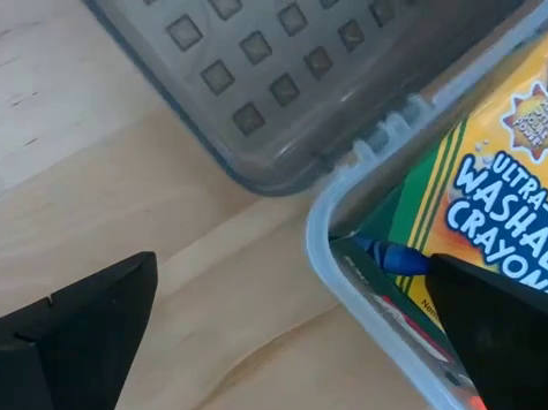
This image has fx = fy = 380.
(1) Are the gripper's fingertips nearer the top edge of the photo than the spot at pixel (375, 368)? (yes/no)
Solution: Yes
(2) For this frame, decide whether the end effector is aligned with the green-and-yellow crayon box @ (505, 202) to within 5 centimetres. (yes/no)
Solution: No
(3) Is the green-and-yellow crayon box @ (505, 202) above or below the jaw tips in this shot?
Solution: Above
